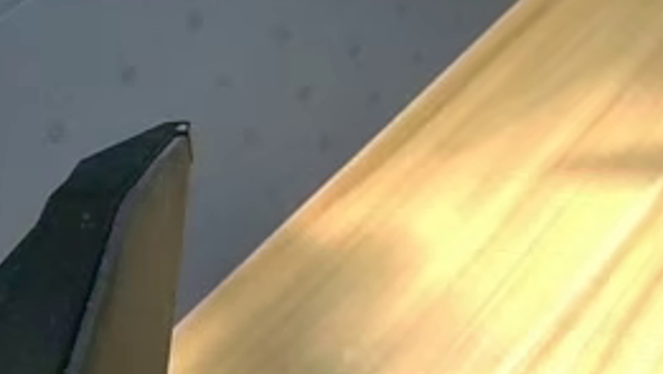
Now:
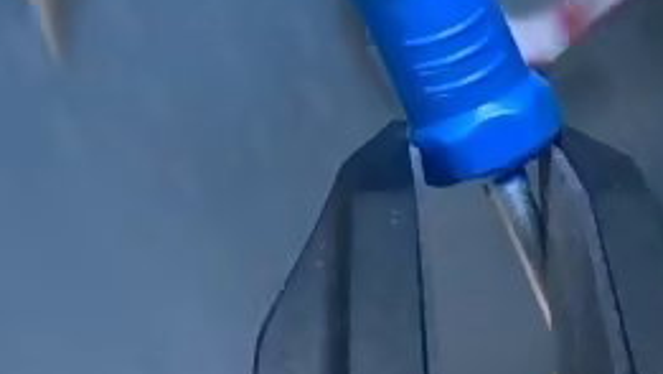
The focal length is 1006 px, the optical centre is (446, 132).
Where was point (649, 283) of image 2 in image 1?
on the gripper
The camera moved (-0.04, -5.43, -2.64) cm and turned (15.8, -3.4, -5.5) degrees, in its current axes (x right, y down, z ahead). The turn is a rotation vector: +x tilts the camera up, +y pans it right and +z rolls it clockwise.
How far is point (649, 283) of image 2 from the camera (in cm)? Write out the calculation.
Match in image 1: it moves with the camera, so can't triangulate
Depth by eye ~ 9.5 cm
